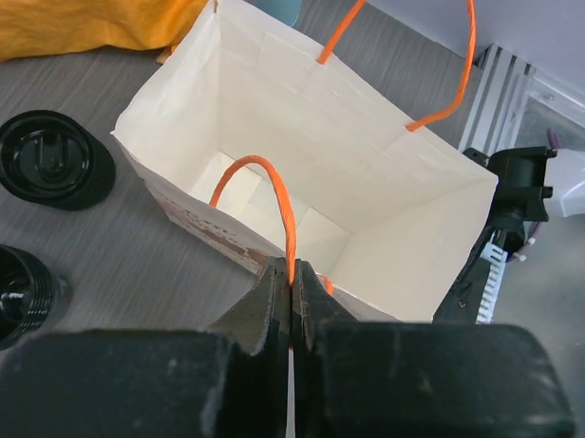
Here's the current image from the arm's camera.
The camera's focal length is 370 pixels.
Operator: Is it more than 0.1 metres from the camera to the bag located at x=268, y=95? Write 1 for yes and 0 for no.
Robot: 1
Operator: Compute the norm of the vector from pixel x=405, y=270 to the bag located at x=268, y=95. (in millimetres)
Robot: I get 176 millimetres.
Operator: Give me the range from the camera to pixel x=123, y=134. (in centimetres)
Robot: It's 20.7 centimetres away.
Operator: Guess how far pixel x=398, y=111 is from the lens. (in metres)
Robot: It's about 0.241 metres away.
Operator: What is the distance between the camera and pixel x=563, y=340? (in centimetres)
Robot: About 52.9 centimetres.
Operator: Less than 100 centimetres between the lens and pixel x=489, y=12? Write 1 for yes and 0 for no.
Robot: 1
